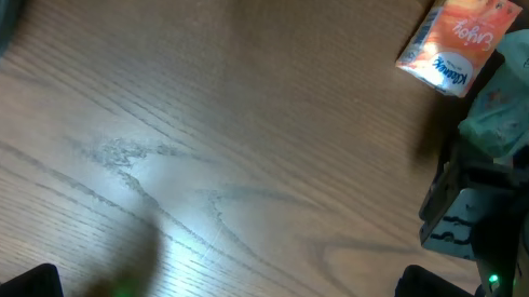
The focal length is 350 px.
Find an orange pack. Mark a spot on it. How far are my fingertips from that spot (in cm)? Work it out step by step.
Where the fingertips would meet: at (224, 284), depth: about 9.5 cm
Orange pack: at (471, 15), depth: about 25.2 cm
Forward = object depth - fingertip depth = 25.2 - 9.5 = 15.7 cm
Right of the fingertips: about 17.8 cm
Down from the fingertips: about -13.8 cm
Distance = sqrt(forward^2 + right^2 + down^2) = sqrt(15.7^2 + 17.8^2 + (-13.8)^2) = 27.5 cm
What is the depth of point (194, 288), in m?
0.345
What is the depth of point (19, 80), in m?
0.285
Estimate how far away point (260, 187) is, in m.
0.317
